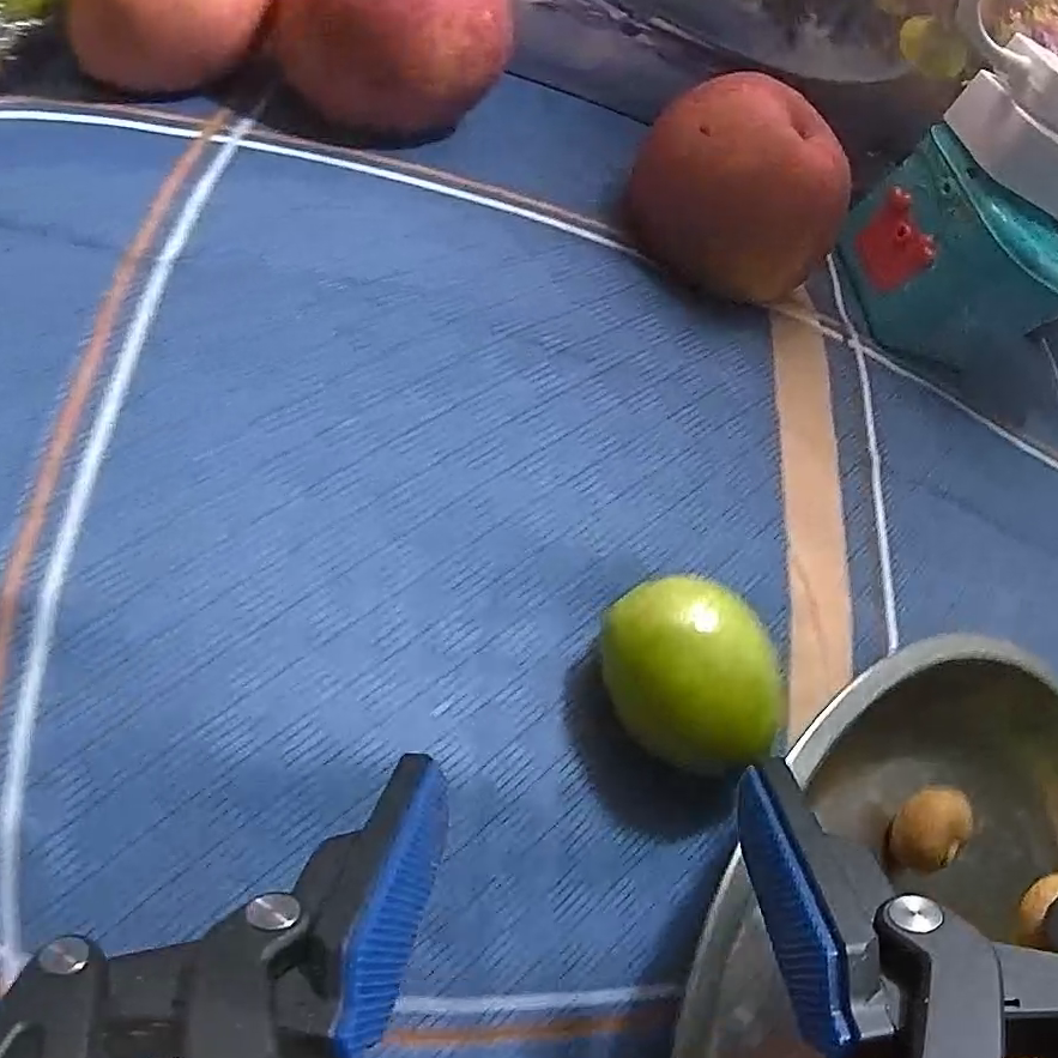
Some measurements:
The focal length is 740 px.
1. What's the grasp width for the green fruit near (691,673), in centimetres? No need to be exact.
4 centimetres
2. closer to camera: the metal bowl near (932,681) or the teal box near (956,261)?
the metal bowl
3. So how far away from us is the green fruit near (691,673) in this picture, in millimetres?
158 millimetres
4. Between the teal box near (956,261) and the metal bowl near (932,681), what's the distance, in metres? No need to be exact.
0.17 metres
